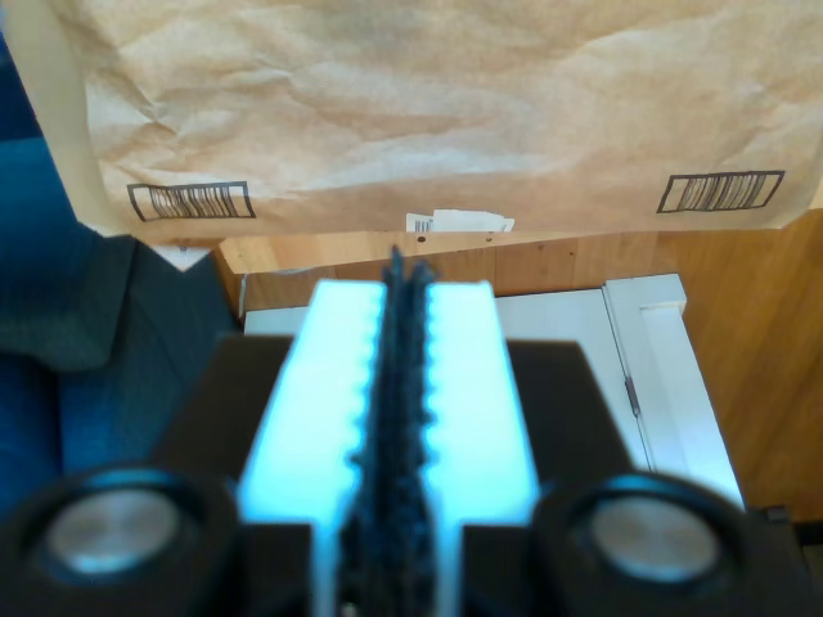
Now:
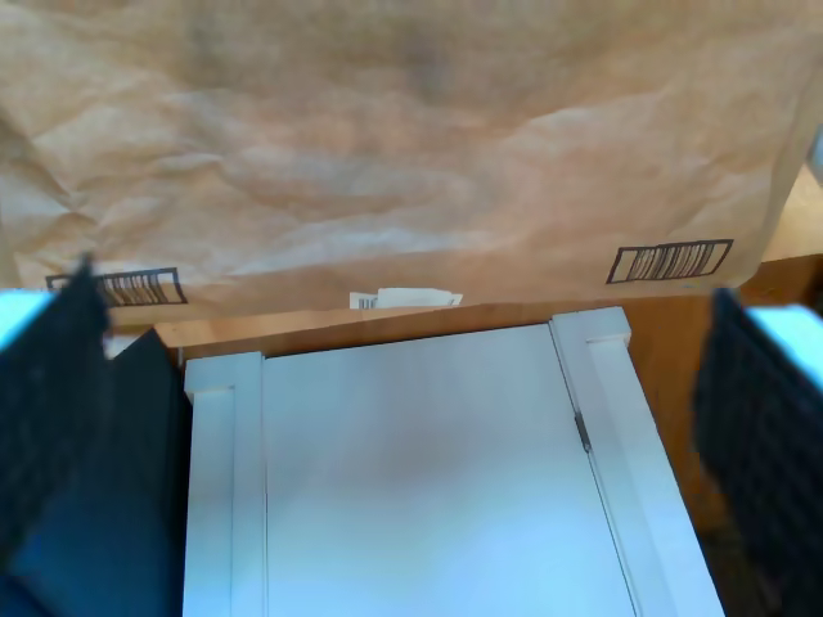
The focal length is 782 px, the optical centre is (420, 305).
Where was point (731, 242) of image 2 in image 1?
[782, 173]
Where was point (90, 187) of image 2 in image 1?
[171, 97]
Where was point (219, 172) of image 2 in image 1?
[288, 88]
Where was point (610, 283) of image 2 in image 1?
[660, 212]
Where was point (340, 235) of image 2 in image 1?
[399, 154]
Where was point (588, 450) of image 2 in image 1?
[637, 415]
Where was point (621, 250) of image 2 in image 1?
[673, 177]
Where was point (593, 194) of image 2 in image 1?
[646, 119]
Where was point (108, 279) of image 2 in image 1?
[184, 190]
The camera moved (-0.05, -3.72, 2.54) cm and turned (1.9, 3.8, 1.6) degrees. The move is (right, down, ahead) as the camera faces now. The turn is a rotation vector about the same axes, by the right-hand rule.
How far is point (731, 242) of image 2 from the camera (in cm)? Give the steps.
In image 1: (782, 173)
Lens distortion: small
Without the rotation = (782, 173) rotated by (-1.9, -3.8, -1.6) degrees = (716, 194)
Disparity in y = 194 − 242 = -48 px
Pixels from centre = 194 − 305 = -111 px
Depth = (focal length × move down − pixels from centre × move ahead) / disparity = (782 × (-3.72) − (-111) × 2.54) / (-48) = (-2909.04 − (-281.94)) / (-48) = -2627.1 / (-48) = 54.7 cm
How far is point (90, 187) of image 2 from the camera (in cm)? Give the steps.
In image 1: (171, 97)
Lens distortion: small
Without the rotation = (171, 97) rotated by (-1.9, -3.8, -1.6) degrees = (109, 128)
Disparity in y = 128 − 187 = -59 px
Pixels from centre = 128 − 305 = -177 px
Depth = (focal length × move down − pixels from centre × move ahead) / disparity = (782 × (-3.72) − (-177) × 2.54) / (-59) = (-2909.04 − (-449.58)) / (-59) = -2459.46 / (-59) = 41.7 cm
